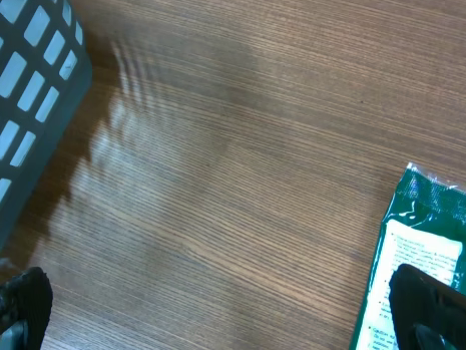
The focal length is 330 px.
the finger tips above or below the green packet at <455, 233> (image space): Below.
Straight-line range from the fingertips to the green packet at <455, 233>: 8.7 in.
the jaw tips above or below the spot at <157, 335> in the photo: Above.
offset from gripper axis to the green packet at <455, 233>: Right: 6.7 in, then down: 2.8 in.
